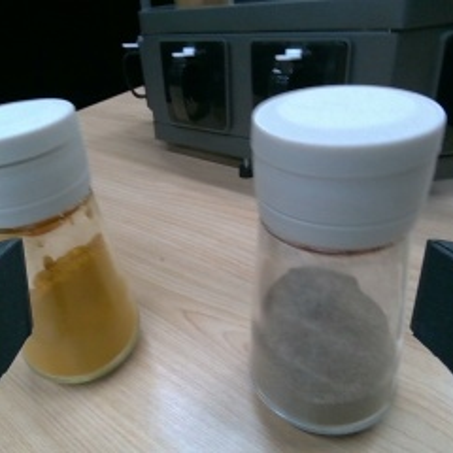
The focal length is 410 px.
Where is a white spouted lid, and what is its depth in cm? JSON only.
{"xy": [346, 138], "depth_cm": 11.9}
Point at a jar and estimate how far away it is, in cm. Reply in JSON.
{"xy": [10, 153], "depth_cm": 15.7}
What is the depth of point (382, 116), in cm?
12.8
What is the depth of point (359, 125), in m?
0.12
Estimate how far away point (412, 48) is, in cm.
27.3
